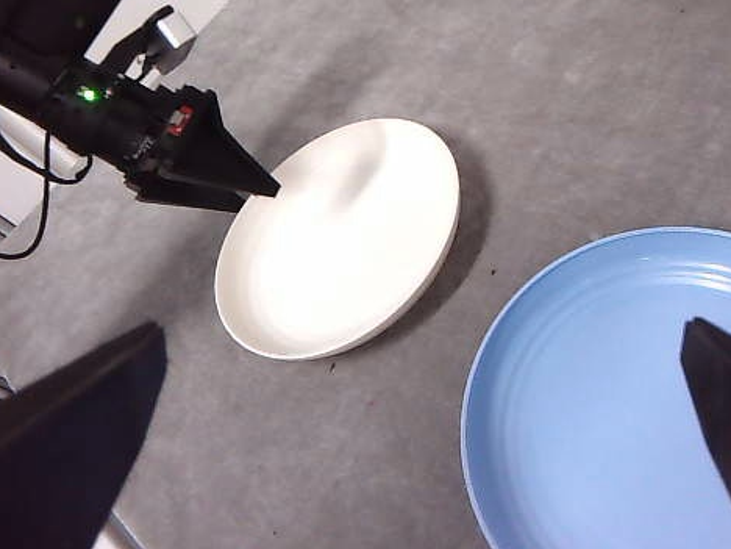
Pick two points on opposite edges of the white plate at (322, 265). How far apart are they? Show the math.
Physical size: about 19.3 cm
Edge pixels: (238, 342), (440, 139)
Size in pixels = sqrt((440 - 238)^2 + (342 - 139)^2) = 286 px
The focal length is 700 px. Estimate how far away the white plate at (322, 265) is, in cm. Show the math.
Depth = focal length * physical size / size in pixels = 700 * 19.3 / 286 = 47.2 cm
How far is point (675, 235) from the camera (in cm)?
37.5
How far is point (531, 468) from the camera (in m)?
0.35
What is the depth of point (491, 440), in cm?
36.3
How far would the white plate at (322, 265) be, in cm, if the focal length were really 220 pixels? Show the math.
Depth = focal length * physical size / size in pixels = 220 * 19.3 / 286 = 14.8 cm
